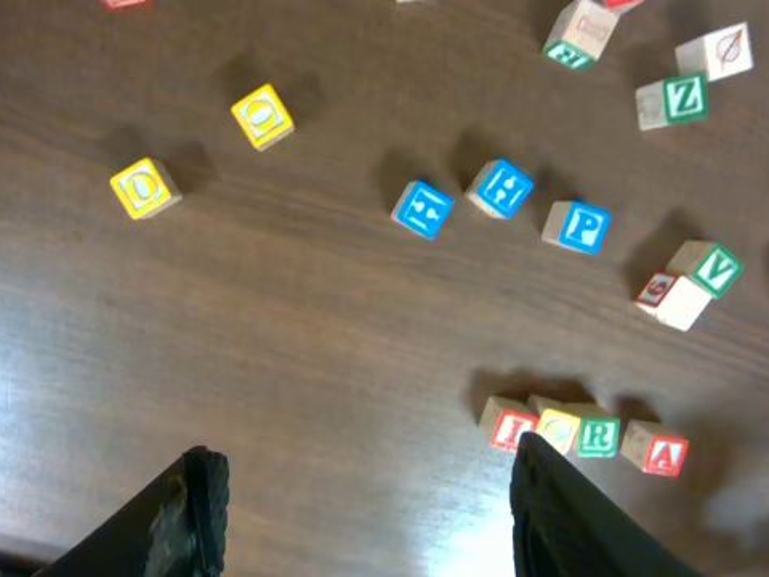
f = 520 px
Looking at the picture, would you say the blue-faced cube at (423, 209) is left or right of the block at (146, 189)? right
is the block at (146, 189) less than 4.9 cm across yes
Is the blue-faced cube at (423, 209) too broad to fit between fingers with a 8 cm opening? no
